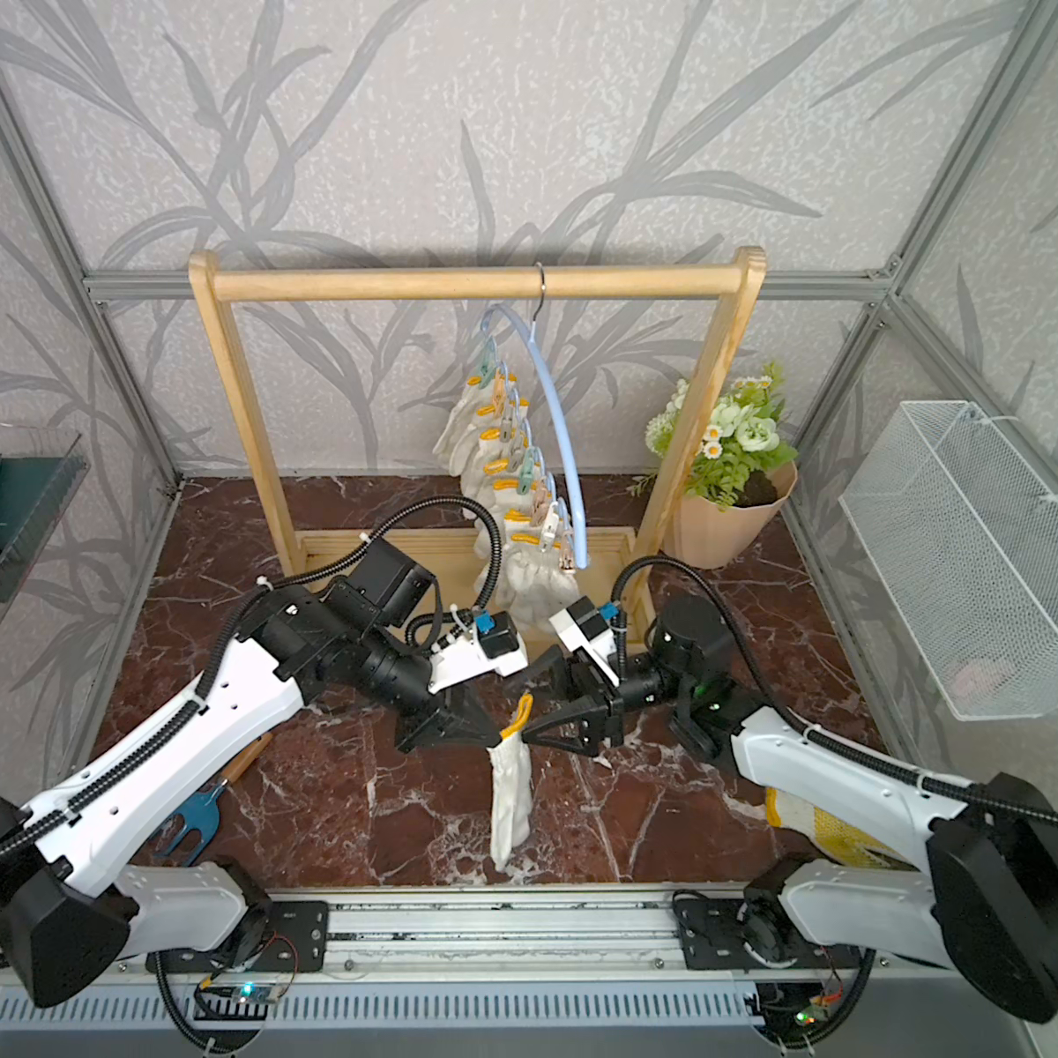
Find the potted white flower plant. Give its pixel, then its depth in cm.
(744, 470), 85.8 cm
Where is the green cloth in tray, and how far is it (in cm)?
(11, 502), 76.7 cm
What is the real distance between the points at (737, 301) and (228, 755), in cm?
60.0
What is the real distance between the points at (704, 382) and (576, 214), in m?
0.371
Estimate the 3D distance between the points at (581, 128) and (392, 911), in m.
0.997
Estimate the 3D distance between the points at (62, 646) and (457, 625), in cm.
68.6
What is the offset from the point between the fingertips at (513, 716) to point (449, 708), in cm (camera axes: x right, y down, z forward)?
-6.6, -3.6, -10.1
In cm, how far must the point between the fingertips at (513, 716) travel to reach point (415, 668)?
14.0
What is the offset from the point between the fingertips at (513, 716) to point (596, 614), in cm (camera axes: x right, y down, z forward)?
7.5, -11.1, -4.6
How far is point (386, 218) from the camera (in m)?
0.911
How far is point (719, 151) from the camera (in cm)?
84.4
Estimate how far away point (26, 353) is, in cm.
86.9
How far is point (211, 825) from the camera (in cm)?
82.6
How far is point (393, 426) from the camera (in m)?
1.194
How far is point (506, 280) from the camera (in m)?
0.612
